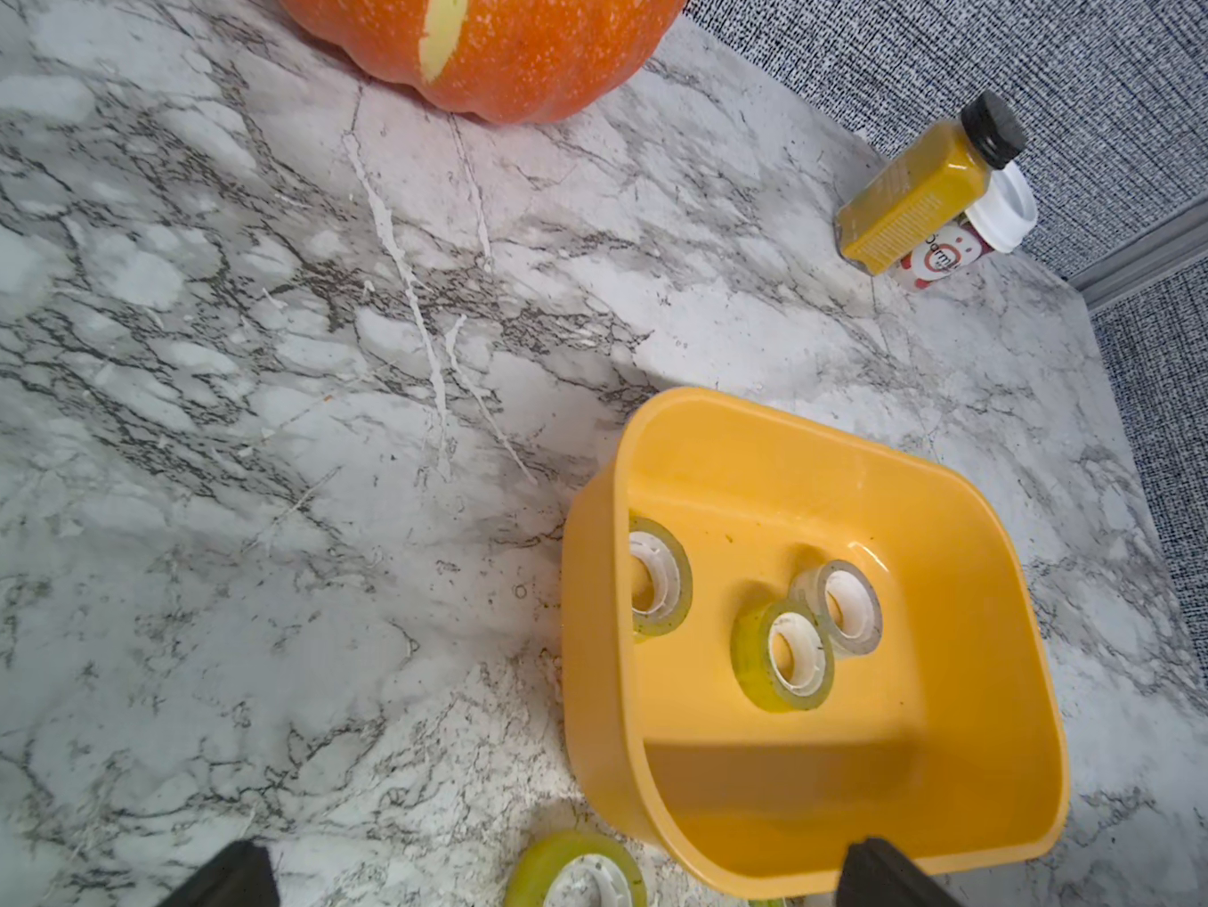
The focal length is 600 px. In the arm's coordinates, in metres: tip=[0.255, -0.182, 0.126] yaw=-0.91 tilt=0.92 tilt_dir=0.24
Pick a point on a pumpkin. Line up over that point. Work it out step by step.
Pumpkin: at (506, 48)
Going straight down, the gripper lands at: (376, 813)
Gap right in the image ~ 0.011 m
Gap up in the image ~ 0.254 m
Image right, in the arm's axes = (cos(yaw), sin(yaw)) = (cos(-0.91), sin(-0.91)) = (0.614, -0.790)
Image up, in the arm's axes = (-sin(yaw), cos(yaw)) = (0.790, 0.614)
Move = gap right * image right + gap up * image up = 0.011 * (0.614, -0.790) + 0.254 * (0.790, 0.614) = (0.207, 0.147) m
Target = tip + move = (0.255, -0.182) + (0.207, 0.147) = (0.462, -0.035) m
Distance to move = sqrt(0.207**2 + 0.147**2) = 0.254 m
Lined up already (within 0.02 m)? 0.254 >= 0.02, so no
